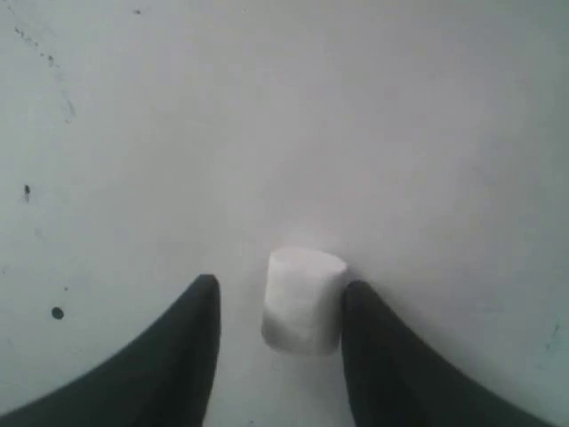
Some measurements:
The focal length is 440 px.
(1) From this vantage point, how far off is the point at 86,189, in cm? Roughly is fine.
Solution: 14
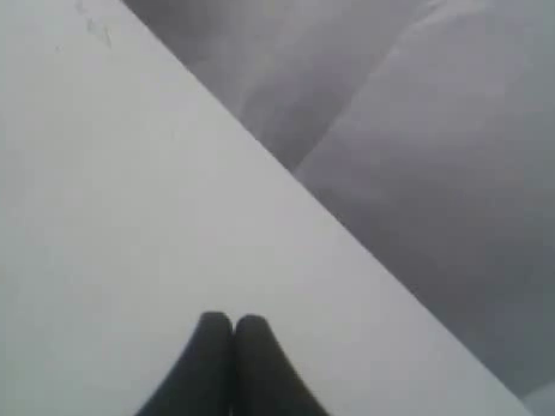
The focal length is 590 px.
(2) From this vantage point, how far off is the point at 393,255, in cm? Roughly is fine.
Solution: 47
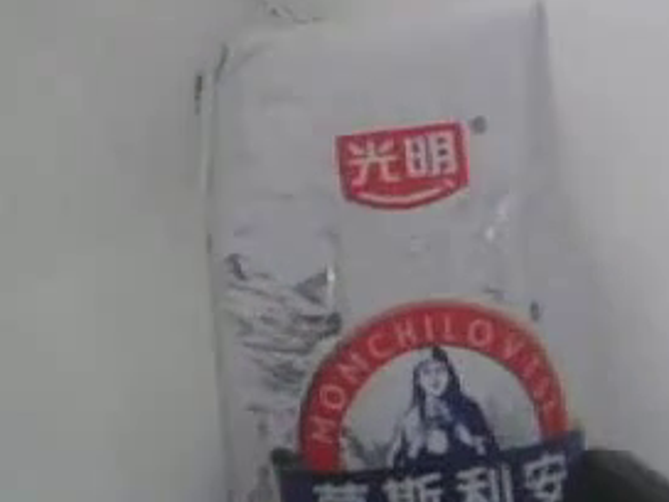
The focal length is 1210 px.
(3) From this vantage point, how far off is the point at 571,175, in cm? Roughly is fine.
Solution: 21
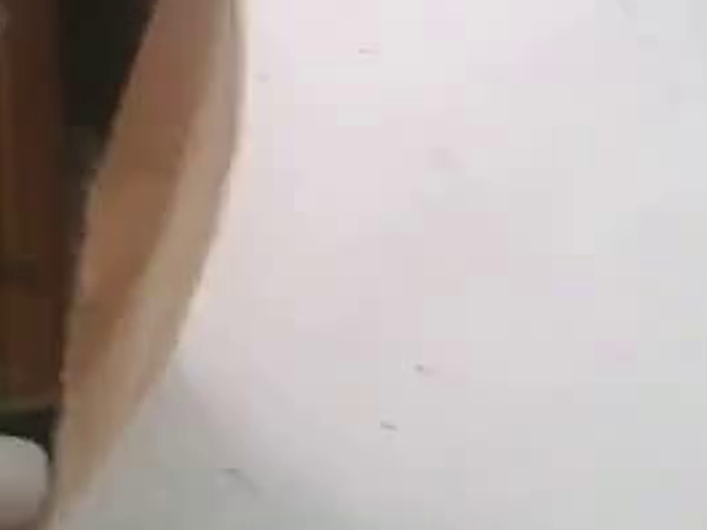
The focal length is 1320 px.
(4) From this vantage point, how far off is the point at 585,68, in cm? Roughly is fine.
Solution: 49
